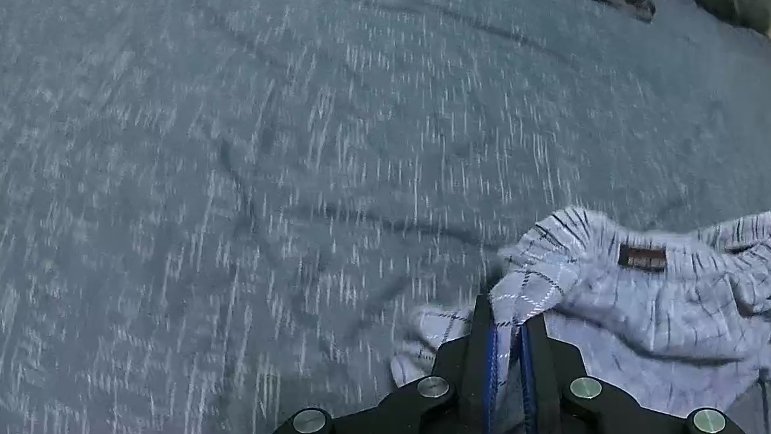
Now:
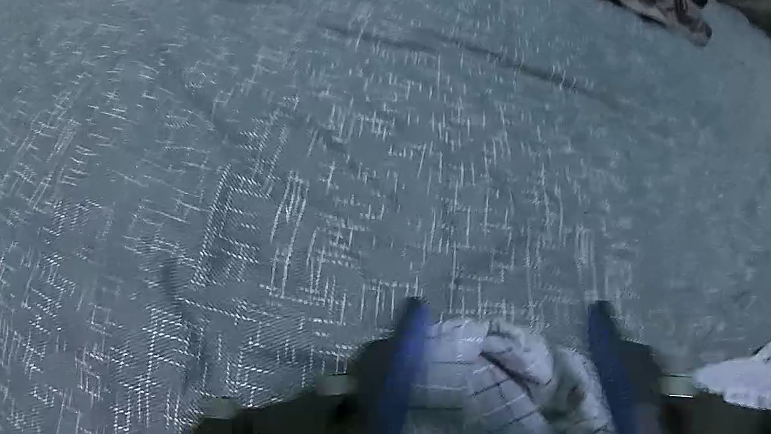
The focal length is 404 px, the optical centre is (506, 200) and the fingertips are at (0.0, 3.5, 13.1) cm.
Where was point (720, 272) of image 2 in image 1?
[656, 183]
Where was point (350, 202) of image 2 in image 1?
[366, 108]
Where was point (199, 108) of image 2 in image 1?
[243, 44]
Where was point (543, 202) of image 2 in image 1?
[508, 118]
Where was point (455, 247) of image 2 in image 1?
[444, 140]
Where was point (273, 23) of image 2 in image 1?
out of view
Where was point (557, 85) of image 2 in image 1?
[516, 42]
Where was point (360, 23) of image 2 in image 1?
out of view
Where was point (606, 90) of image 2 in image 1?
[556, 48]
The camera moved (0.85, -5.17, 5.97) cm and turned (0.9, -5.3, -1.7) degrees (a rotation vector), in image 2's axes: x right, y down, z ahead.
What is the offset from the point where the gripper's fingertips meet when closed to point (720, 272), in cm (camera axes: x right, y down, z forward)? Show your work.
Same point in image 1: (656, 183)
Lens distortion: too large to triangulate
Estimated depth ~ 23.7 cm
Right of the camera ~ 14.1 cm
Down from the camera ~ 4.7 cm
From the fingertips = (right, down, depth) - fingertips = (14.1, 4.7, 23.7) - (0.0, 3.5, 13.1) = (14.1, 1.2, 10.6) cm
Between the fingers? no
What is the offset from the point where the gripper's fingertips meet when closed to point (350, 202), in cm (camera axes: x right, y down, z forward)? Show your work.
Same point in image 1: (366, 108)
Lens distortion: too large to triangulate
Estimated depth ~ 16.2 cm
Right of the camera ~ -6.6 cm
Down from the camera ~ 0.1 cm
From the fingertips = (right, down, depth) - fingertips = (-6.6, 0.1, 16.2) - (0.0, 3.5, 13.1) = (-6.6, -3.4, 3.1) cm
Between the fingers? no
